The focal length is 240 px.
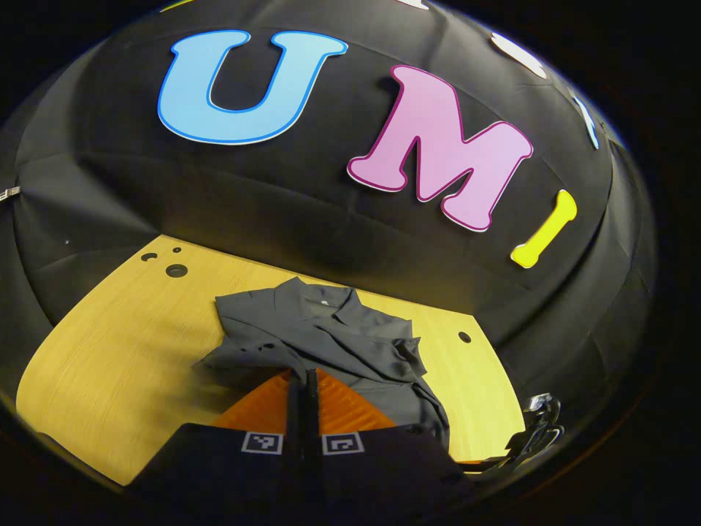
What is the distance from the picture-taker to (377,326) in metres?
0.496

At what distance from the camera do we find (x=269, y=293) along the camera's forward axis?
1.564ft

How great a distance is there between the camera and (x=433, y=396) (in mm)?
355

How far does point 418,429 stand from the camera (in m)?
0.071

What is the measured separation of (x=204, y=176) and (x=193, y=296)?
0.280 m

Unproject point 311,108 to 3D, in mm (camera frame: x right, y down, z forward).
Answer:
(-46, -279, 293)

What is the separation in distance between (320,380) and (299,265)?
0.444m

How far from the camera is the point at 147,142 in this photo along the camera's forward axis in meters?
0.271

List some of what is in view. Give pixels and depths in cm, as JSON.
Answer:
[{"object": "wooden table", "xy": [130, 351], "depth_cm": 21.9}]

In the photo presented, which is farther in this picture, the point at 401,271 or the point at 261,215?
the point at 401,271

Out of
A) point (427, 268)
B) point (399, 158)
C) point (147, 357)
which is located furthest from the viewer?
point (427, 268)

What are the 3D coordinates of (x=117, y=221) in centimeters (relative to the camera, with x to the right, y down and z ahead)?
(-61.5, -13.8, 38.4)

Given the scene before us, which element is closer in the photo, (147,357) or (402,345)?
(147,357)

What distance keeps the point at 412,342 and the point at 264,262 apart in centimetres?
41.4

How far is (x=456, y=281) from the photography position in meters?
0.588

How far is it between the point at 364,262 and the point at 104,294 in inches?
23.33

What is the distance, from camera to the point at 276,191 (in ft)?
1.309

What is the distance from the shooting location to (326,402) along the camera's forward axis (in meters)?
0.102
